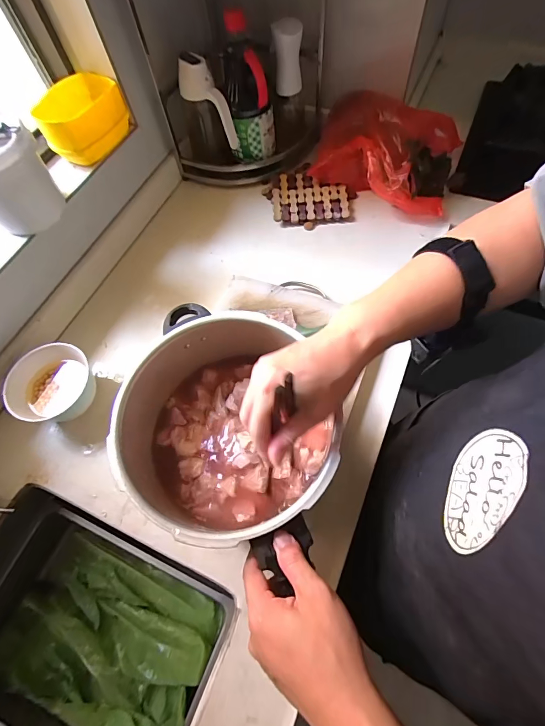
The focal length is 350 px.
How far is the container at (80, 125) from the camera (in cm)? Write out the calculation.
Edge pixels: (46, 141), (123, 95)
Actual size ≈ 15.1 cm
Apparent size = √((123 - 46)² + (141 - 95)²) = 90 px
Distance = focal length × actual size / apparent size = 350 × 15.1 / 90 = 58.7 cm
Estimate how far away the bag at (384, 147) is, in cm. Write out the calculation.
Edge pixels: (309, 168), (443, 213)
Actual size ≈ 27.9 cm
Apparent size = √((443 - 309)² + (213 - 168)²) = 141 px
Distance = focal length × actual size / apparent size = 350 × 27.9 / 141 = 69.3 cm
